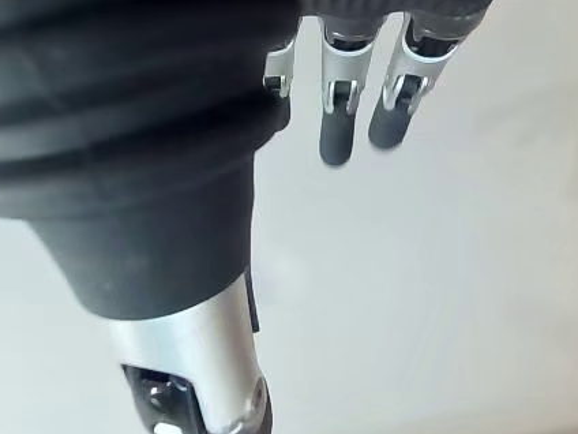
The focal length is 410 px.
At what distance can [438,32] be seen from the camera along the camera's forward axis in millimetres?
115

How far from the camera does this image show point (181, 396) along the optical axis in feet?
0.223

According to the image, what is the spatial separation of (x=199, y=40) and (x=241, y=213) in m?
0.026

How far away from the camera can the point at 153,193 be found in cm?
5.2

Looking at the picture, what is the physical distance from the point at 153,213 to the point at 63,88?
1.8 centimetres

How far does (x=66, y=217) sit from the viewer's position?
0.052m

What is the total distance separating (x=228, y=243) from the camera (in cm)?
6.2

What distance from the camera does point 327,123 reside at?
0.601ft

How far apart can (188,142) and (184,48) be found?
1.1cm

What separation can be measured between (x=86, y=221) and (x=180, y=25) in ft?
0.089

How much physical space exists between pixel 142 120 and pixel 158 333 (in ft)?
0.107

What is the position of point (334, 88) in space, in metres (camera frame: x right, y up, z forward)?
(0.018, 0.051, 0.161)

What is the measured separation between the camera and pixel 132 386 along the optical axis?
69mm

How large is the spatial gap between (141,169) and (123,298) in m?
0.021

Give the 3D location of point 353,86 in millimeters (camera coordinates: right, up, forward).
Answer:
(25, 51, 159)

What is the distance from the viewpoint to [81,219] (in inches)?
2.06

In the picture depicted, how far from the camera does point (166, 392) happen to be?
0.067 m

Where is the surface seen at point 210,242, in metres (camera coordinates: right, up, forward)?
(-0.012, -0.004, 0.060)
